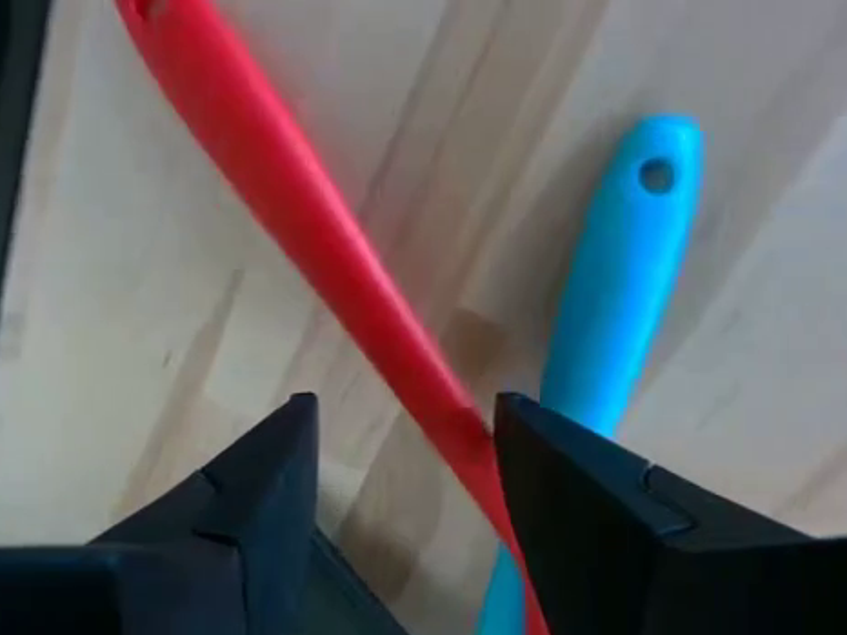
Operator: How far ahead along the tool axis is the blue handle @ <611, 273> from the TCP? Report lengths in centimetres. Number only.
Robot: 0.6
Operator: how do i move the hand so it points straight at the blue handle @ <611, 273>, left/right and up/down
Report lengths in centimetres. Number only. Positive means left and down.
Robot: -3.4, -2.7
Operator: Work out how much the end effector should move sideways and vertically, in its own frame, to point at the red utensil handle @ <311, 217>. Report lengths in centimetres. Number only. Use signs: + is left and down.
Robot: +2.0, -3.5
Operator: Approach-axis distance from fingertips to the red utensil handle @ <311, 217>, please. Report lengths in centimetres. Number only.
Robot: 1.3
